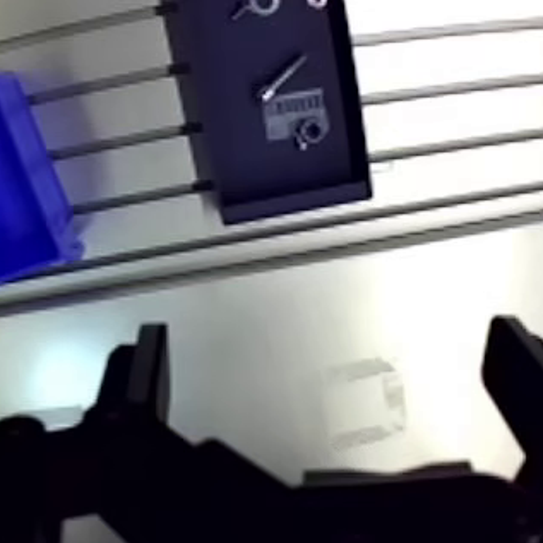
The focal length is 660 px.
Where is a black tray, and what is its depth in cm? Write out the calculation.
Location: (237, 155)
Endpoints: (183, 98), (356, 68)
Size in the image = √((356 - 183)² + (98 - 68)²) = 176 px
True size ≈ 14.0 cm
Depth = focal length × true size / size in the image = 660 × 14.0 / 176 = 52.5 cm
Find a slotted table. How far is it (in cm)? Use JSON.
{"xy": [518, 84], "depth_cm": 52.0}
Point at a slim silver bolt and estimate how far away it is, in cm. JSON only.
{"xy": [283, 76], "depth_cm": 50.3}
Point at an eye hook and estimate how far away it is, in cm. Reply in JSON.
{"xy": [262, 2], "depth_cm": 48.9}
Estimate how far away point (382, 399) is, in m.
0.62
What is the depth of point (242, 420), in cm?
62.0
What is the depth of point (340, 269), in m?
0.57
